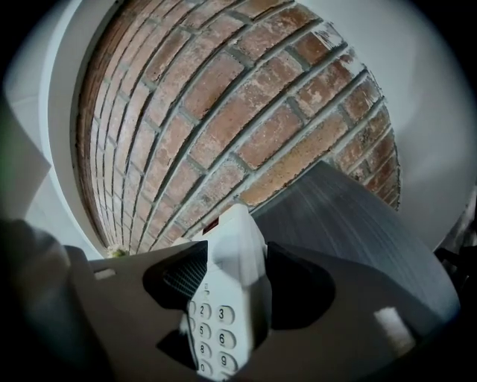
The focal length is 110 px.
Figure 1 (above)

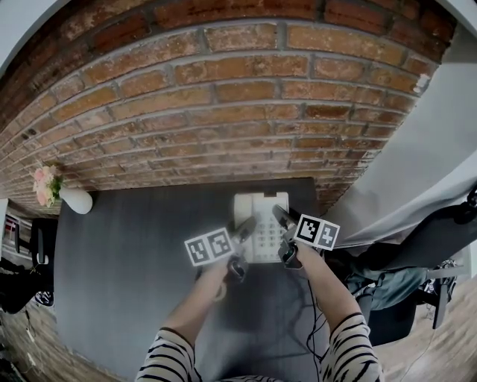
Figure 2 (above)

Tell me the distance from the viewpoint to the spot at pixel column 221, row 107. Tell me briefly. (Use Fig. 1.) Roughly 156 mm from the viewpoint.
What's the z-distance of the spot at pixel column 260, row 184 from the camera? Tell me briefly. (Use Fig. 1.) About 212 mm from the camera.
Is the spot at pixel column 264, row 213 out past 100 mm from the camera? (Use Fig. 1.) Yes.
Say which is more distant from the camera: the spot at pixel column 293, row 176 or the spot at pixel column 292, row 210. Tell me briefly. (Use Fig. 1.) Looks like the spot at pixel column 293, row 176.
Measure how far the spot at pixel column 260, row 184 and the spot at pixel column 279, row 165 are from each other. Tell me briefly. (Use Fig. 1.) Approximately 50 mm.
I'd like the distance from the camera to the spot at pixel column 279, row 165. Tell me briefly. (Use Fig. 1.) About 190 mm.
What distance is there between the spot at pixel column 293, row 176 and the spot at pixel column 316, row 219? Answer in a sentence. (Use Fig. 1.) They're about 101 mm apart.
